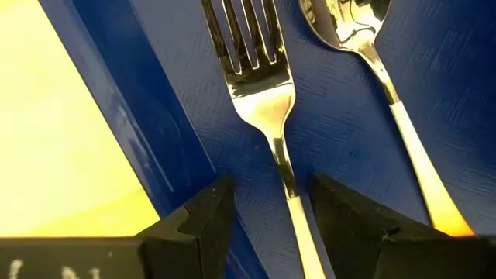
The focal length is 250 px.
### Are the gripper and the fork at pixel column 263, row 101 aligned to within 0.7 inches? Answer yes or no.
no

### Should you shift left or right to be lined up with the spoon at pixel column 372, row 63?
right

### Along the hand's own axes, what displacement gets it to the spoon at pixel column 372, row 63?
1.5 inches to the right, 2.0 inches up, 0.2 inches forward

